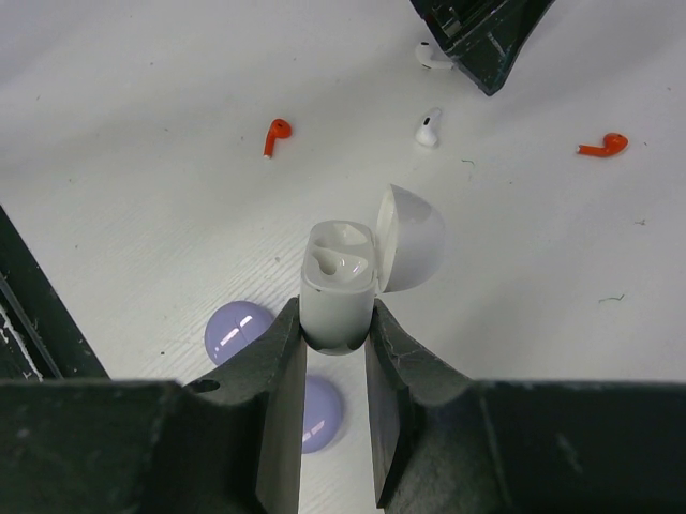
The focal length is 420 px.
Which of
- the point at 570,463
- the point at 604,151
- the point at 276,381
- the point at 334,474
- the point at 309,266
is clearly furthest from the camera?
the point at 604,151

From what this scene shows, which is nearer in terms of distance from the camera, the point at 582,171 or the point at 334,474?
the point at 334,474

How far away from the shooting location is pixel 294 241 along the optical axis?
1.028 feet

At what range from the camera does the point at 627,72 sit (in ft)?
1.028

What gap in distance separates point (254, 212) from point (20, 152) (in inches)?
8.77

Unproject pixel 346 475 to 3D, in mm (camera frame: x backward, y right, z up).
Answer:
(-274, 3, -144)

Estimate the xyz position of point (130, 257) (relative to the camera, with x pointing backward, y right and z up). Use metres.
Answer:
(-0.326, -0.167, 0.001)

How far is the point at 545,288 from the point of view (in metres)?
0.286

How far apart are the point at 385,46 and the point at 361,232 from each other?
277mm

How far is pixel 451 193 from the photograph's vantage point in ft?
1.010

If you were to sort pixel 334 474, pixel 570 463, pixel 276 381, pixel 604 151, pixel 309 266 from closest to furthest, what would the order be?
1. pixel 570 463
2. pixel 276 381
3. pixel 309 266
4. pixel 334 474
5. pixel 604 151

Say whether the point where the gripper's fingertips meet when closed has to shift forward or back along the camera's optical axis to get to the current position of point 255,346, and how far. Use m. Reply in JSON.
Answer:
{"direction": "back", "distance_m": 0.051}

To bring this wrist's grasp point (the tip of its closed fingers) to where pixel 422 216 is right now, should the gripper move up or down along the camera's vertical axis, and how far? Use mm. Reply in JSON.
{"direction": "up", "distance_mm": 28}

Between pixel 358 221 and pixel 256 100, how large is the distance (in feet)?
0.445

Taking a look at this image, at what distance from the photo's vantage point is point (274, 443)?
0.070 meters

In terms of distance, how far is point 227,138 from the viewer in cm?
33.9

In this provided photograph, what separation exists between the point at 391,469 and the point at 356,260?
0.169 ft

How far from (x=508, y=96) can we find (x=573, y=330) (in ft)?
0.589

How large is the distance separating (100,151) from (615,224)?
40.6cm

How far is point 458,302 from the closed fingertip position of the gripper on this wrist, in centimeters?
16.4

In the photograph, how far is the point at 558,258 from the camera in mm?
289

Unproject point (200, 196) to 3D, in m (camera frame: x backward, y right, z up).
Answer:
(-0.330, -0.112, 0.049)

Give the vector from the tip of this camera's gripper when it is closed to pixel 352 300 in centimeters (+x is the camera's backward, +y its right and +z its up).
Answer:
(4.4, 0.4, 0.6)

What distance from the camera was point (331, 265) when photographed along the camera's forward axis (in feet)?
0.370

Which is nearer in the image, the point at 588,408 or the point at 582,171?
the point at 588,408

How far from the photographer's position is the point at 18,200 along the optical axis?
1.149ft

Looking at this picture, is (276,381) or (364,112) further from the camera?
(364,112)
